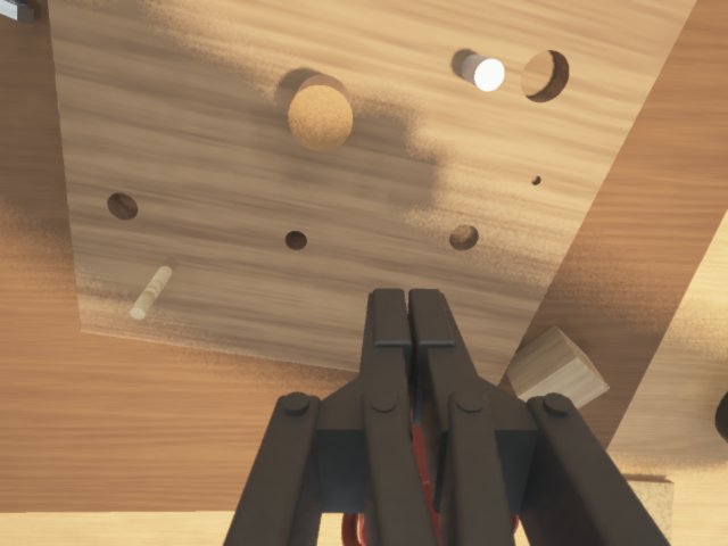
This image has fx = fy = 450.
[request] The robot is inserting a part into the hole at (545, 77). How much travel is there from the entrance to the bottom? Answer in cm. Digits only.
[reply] 1.1
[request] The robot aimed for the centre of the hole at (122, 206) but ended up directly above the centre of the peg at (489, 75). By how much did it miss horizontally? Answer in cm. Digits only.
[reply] 14.9
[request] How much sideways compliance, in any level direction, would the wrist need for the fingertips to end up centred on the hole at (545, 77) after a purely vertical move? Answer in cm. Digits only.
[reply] 8.0
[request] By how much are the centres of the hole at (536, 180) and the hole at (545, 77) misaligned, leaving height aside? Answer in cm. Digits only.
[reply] 4.0
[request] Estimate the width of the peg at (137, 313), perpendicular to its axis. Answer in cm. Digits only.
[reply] 0.6
